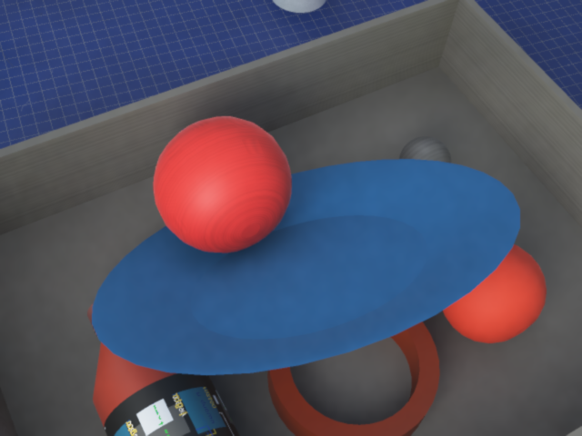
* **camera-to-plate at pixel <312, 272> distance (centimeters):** 41.6
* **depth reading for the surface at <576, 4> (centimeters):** 66.5
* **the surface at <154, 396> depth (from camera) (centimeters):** 37.8
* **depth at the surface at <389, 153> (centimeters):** 55.4
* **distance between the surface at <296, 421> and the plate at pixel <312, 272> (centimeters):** 8.3
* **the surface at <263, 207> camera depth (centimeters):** 42.8
